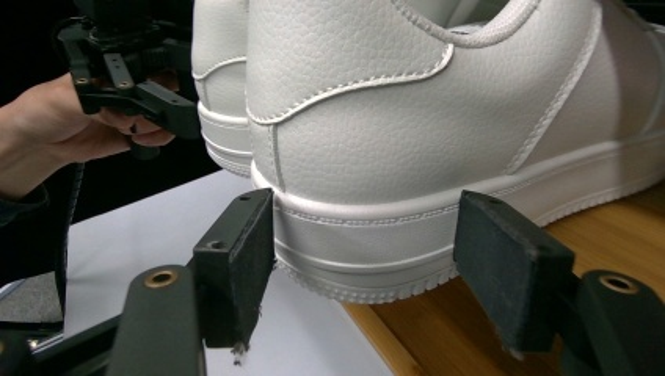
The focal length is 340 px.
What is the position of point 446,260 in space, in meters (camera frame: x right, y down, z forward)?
(0.042, 0.026, 0.124)

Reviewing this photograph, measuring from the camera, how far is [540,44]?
96 mm

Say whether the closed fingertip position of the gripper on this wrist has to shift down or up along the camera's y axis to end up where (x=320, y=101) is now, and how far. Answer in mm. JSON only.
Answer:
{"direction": "up", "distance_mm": 32}

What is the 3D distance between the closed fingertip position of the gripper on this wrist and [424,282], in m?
0.04

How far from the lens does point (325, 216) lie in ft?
0.34

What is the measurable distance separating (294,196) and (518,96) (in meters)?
0.09

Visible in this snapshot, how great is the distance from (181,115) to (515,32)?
0.604 feet

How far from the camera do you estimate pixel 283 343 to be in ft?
1.06

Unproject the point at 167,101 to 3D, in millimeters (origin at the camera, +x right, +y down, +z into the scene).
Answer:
(-101, -54, 208)

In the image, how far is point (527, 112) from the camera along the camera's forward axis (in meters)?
0.12

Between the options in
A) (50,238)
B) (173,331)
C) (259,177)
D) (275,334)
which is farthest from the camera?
(50,238)

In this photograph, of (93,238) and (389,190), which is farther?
(93,238)

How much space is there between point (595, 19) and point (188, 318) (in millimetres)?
140

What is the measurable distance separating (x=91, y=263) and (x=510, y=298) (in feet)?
1.71

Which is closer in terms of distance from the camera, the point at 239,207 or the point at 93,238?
the point at 239,207

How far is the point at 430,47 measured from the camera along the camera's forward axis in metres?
0.09

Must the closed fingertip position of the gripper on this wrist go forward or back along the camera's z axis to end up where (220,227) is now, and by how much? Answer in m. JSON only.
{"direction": "back", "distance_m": 0.033}

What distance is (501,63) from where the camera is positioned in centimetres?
9.4

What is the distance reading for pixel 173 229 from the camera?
489 mm

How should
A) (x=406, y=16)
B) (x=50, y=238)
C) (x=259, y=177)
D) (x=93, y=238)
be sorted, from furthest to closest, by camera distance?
1. (x=50, y=238)
2. (x=93, y=238)
3. (x=259, y=177)
4. (x=406, y=16)

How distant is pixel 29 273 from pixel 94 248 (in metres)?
0.96

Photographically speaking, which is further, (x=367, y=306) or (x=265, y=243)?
(x=367, y=306)

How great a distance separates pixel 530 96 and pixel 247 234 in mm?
111

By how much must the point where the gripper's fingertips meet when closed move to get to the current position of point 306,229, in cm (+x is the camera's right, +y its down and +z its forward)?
(-1.7, 0.5, 0.0)

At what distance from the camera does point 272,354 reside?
315mm

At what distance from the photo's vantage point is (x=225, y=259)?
0.227 feet

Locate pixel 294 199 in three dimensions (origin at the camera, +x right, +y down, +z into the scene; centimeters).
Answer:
(-1.2, 0.3, 11.0)
